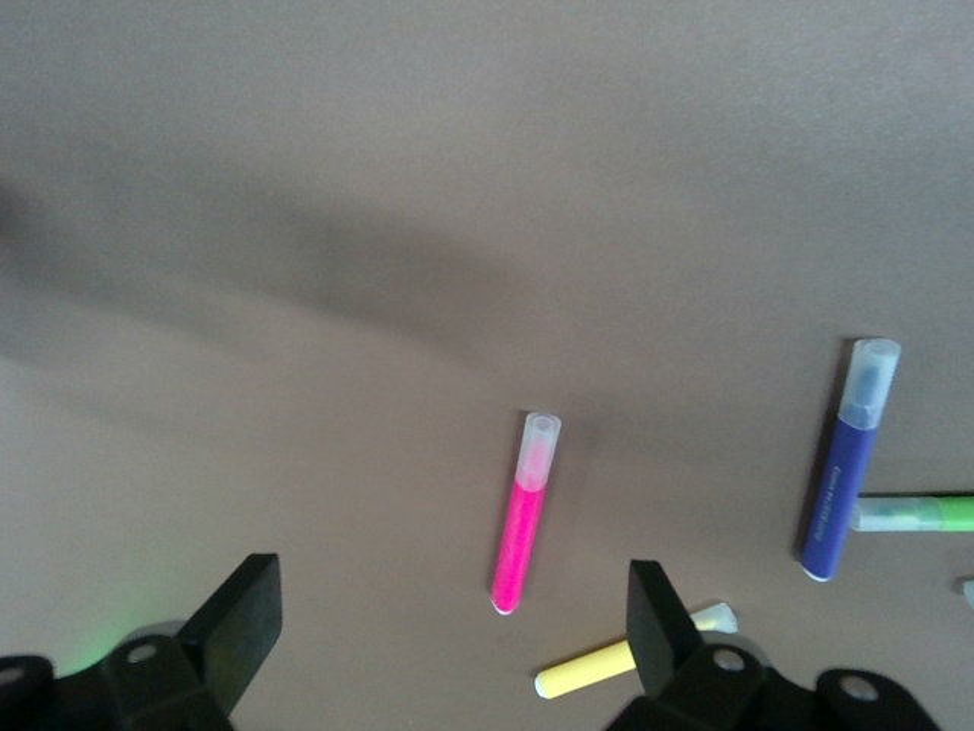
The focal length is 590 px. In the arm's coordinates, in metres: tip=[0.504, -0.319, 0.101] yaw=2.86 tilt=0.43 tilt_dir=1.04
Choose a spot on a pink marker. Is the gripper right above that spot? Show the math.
Pink marker: at (542, 427)
Spot straight below the gripper: (493, 395)
Error right in the image: about 0.022 m
Error up in the image: about -0.014 m
Image right, in the arm's axes = (cos(yaw), sin(yaw)) = (cos(2.86), sin(2.86)) = (-0.961, 0.278)
Image up, in the arm's axes = (-sin(yaw), cos(yaw)) = (-0.278, -0.961)
Move = error right * image right + error up * image up = 0.022 * (-0.961, 0.278) + (-0.014) * (-0.278, -0.961) = (-0.017, 0.020) m
New position = tip + move = (0.504, -0.319) + (-0.017, 0.020) = (0.487, -0.299) m
Length of the move = sqrt((-0.017)^2 + 0.020^2) = 0.026 m
Lined up (within 0.02 m)? 0.026 >= 0.02, so no
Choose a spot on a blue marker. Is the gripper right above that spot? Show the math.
Blue marker: at (874, 357)
Spot straight below the gripper: (493, 395)
Error right in the image: about 0.147 m
Error up in the image: about 0.028 m
Image right, in the arm's axes = (cos(yaw), sin(yaw)) = (cos(2.86), sin(2.86)) = (-0.961, 0.278)
Image up, in the arm's axes = (-sin(yaw), cos(yaw)) = (-0.278, -0.961)
Move = error right * image right + error up * image up = 0.147 * (-0.961, 0.278) + 0.028 * (-0.278, -0.961) = (-0.149, 0.014) m
New position = tip + move = (0.504, -0.319) + (-0.149, 0.014) = (0.355, -0.305) m
Length of the move = sqrt((-0.149)^2 + 0.014^2) = 0.150 m
Lined up (within 0.02 m)? 0.150 >= 0.02, so no
